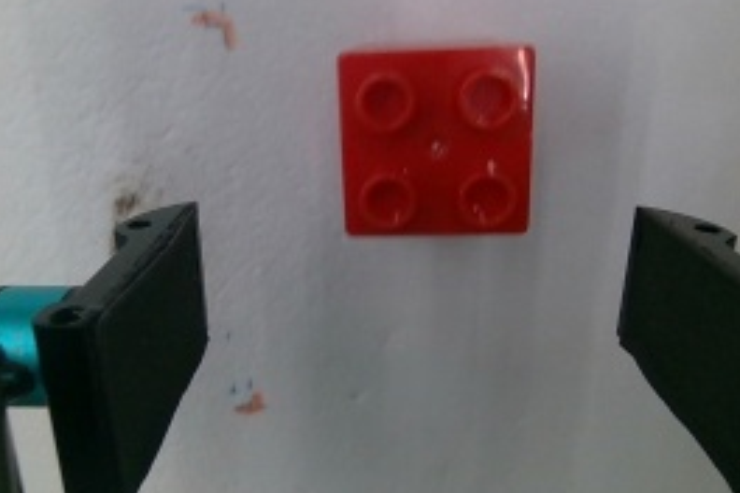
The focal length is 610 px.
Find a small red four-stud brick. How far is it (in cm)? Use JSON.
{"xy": [435, 138], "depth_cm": 9.8}
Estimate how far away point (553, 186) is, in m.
0.141
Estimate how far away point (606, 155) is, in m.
0.138
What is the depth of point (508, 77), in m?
0.094
